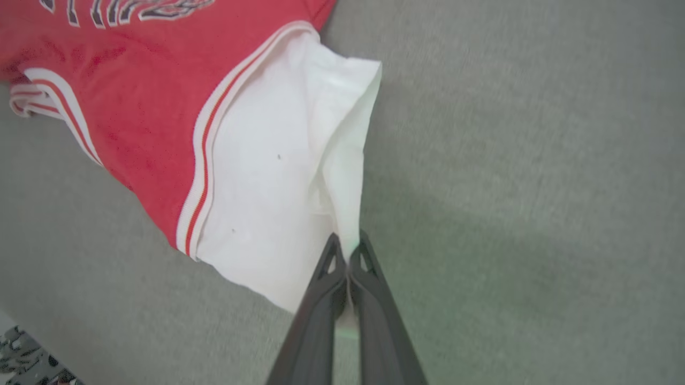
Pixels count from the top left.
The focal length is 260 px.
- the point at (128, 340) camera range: 17 centimetres.
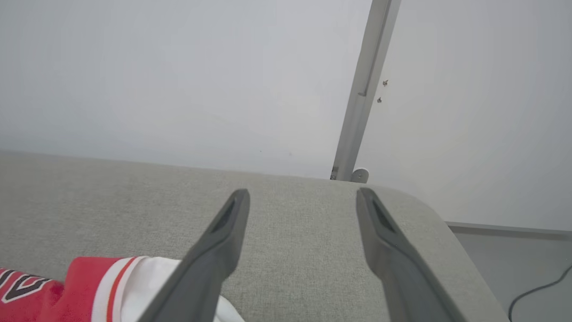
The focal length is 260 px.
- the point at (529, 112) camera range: 63 centimetres.
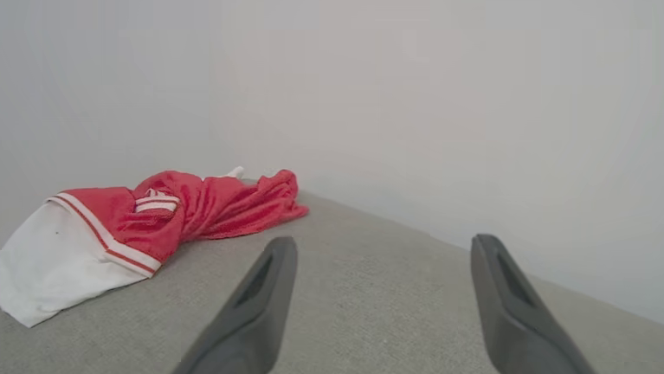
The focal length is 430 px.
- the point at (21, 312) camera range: 39 centimetres.
